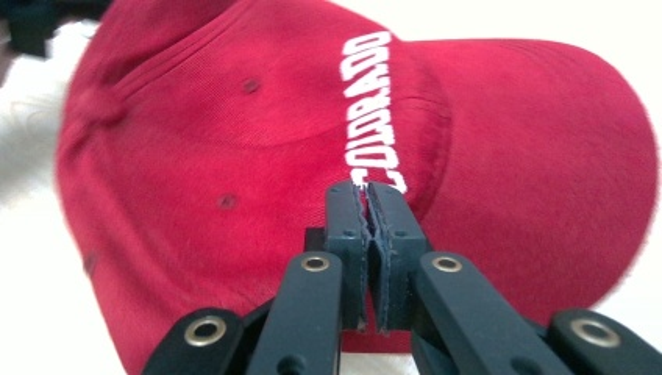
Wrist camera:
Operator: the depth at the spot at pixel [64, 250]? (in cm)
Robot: about 18.1 cm
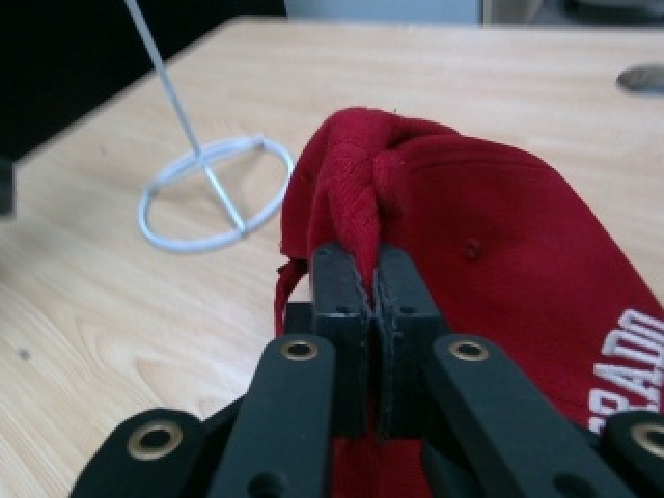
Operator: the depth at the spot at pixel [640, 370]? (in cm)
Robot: about 19.3 cm
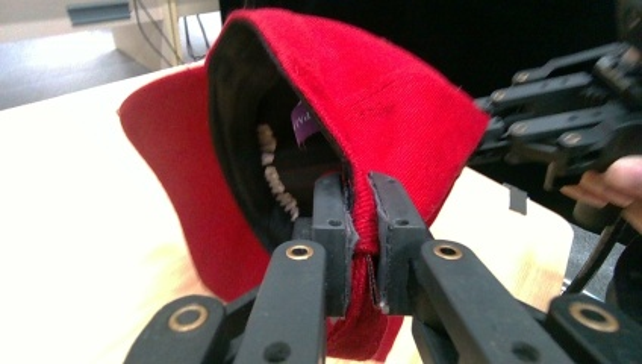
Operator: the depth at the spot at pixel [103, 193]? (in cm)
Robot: about 32.1 cm
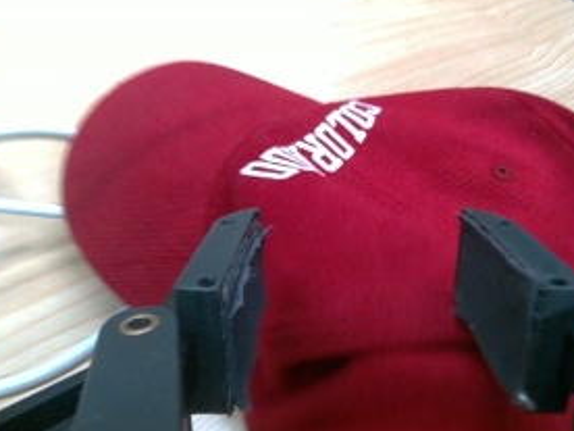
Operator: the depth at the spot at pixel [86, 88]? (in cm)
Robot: about 26.6 cm
